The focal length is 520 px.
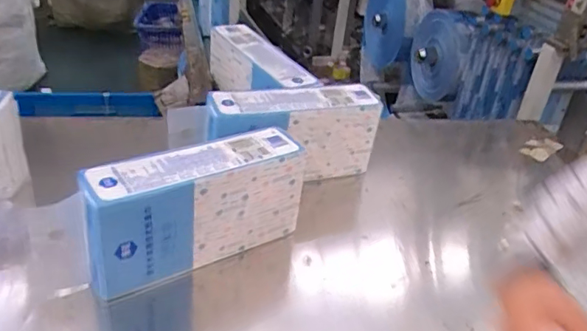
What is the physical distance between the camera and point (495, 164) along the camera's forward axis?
1.917 m

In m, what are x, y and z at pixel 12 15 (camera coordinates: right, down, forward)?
(-1.138, -0.606, 2.093)

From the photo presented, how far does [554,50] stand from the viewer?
157.1cm

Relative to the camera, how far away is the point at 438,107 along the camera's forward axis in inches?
101.91

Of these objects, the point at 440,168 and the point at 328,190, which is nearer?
the point at 328,190

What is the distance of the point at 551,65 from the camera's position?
5.199 feet

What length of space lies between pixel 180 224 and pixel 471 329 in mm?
422

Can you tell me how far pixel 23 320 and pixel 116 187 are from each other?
20.3 cm

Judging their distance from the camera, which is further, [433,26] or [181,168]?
[433,26]

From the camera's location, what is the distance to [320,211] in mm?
997

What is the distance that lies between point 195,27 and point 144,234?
174.3cm

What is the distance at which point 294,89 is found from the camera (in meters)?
1.000

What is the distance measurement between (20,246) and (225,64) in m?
0.571

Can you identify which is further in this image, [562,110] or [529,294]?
[562,110]

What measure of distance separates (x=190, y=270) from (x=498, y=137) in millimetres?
1412

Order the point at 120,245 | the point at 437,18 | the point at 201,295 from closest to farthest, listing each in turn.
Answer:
1. the point at 120,245
2. the point at 201,295
3. the point at 437,18

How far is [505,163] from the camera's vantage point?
1.904m

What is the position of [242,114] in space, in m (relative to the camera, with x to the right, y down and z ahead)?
(-0.087, -0.087, 0.887)

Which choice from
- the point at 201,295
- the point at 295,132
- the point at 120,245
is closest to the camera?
the point at 120,245

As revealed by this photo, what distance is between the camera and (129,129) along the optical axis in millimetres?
1195

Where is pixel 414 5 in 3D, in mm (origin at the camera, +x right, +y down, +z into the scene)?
(622, -823, 2661)

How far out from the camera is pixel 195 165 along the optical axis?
0.713 metres

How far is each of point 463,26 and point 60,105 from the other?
63.93 inches
